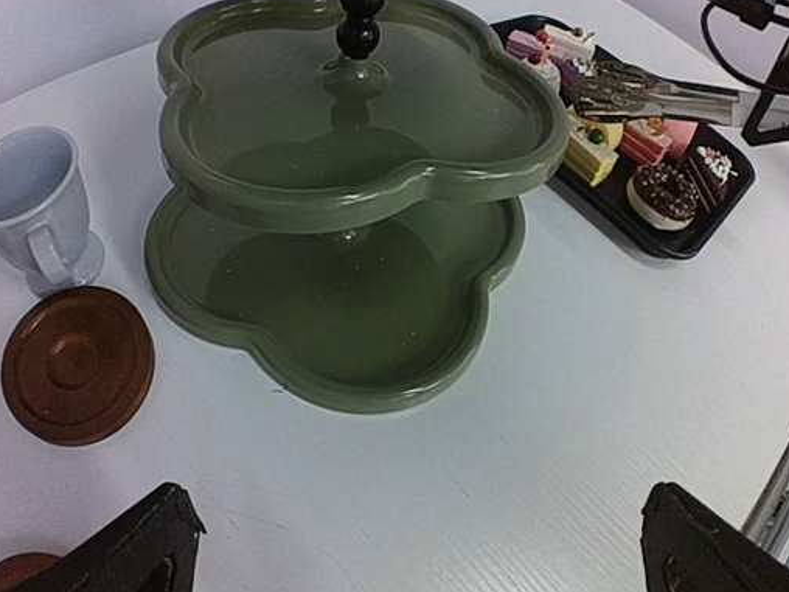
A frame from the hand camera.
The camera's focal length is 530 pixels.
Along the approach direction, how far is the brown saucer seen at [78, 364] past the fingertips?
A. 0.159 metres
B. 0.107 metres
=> A. 0.159 metres
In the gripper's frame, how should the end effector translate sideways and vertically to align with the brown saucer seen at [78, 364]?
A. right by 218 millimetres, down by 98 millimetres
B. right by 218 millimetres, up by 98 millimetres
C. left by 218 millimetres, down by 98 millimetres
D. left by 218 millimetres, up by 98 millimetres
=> C. left by 218 millimetres, down by 98 millimetres
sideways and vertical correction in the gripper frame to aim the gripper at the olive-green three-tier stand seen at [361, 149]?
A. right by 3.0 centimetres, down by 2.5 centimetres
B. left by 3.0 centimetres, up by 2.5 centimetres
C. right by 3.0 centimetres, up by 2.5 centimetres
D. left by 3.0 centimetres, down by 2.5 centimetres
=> B. left by 3.0 centimetres, up by 2.5 centimetres
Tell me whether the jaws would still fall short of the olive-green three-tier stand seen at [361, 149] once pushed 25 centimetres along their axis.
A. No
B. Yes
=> A. No
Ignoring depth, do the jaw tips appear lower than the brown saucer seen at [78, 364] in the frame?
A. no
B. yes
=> B. yes
